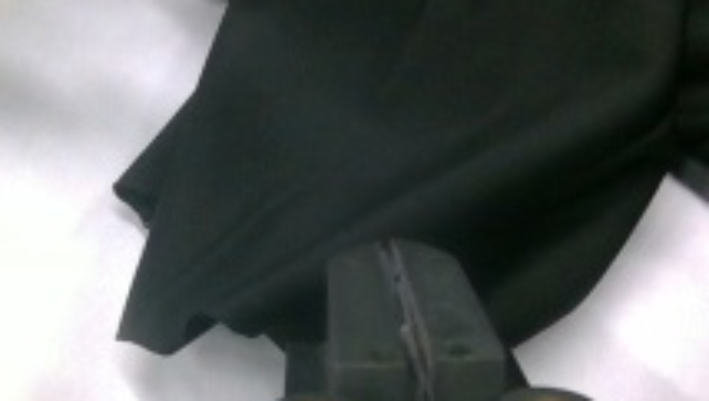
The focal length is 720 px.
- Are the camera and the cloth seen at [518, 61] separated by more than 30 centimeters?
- No
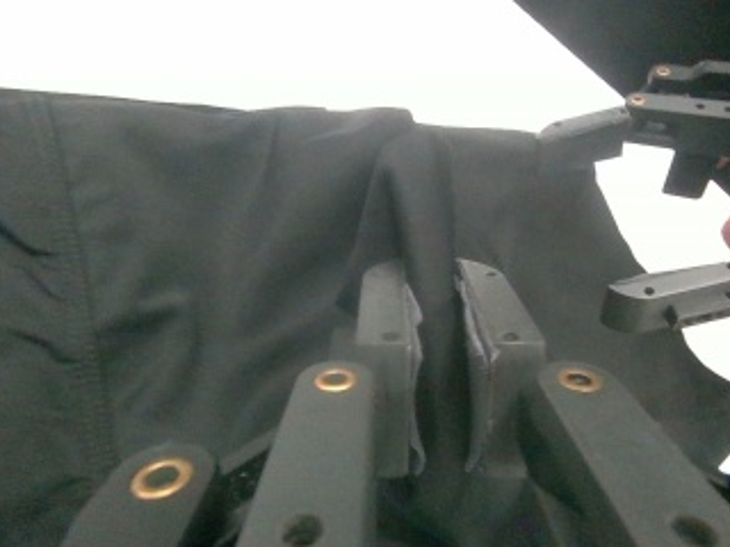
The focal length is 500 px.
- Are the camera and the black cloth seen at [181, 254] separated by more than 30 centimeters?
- No
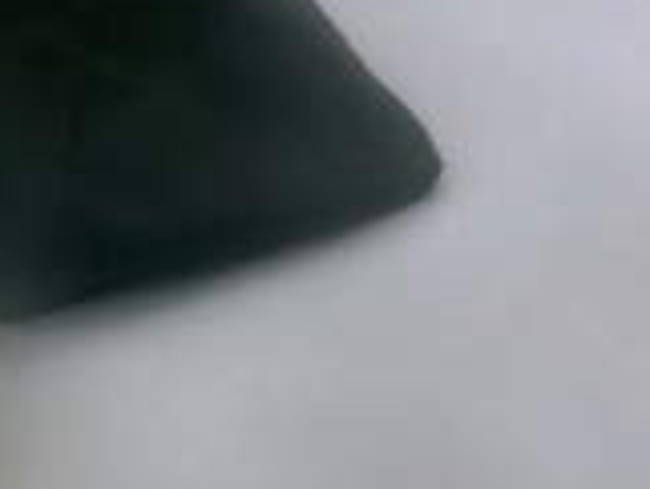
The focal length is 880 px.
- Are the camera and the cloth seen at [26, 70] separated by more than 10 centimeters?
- Yes
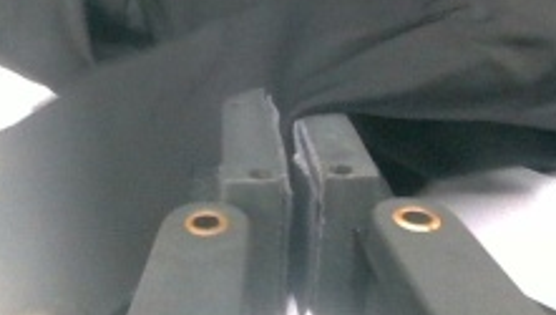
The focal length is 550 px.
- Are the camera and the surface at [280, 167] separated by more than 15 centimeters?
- No
